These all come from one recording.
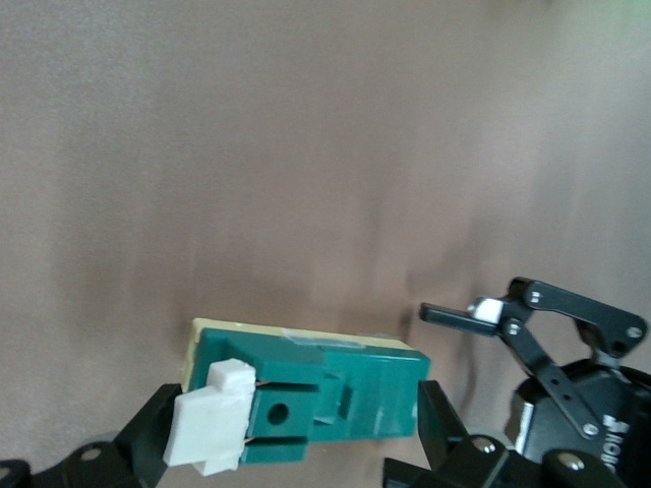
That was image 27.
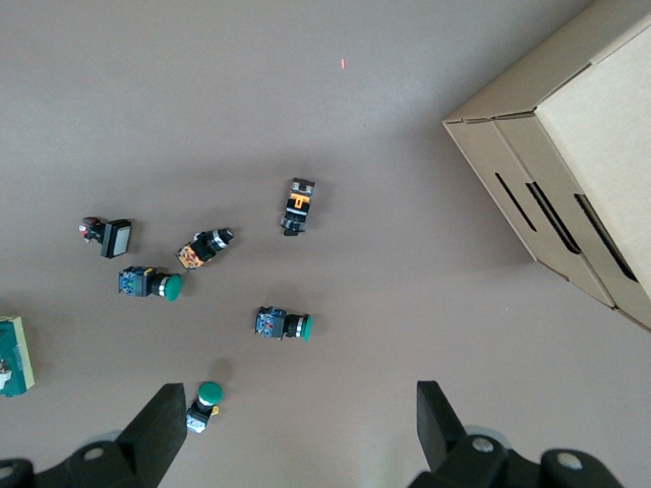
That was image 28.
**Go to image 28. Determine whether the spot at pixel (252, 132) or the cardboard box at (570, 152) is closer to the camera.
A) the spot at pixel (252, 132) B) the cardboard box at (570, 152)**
B) the cardboard box at (570, 152)

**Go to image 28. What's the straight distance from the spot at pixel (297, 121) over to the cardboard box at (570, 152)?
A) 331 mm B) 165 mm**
A) 331 mm

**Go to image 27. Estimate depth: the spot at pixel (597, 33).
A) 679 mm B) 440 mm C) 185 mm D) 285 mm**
D) 285 mm

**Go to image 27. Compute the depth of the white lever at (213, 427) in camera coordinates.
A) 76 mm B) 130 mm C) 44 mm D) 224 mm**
B) 130 mm

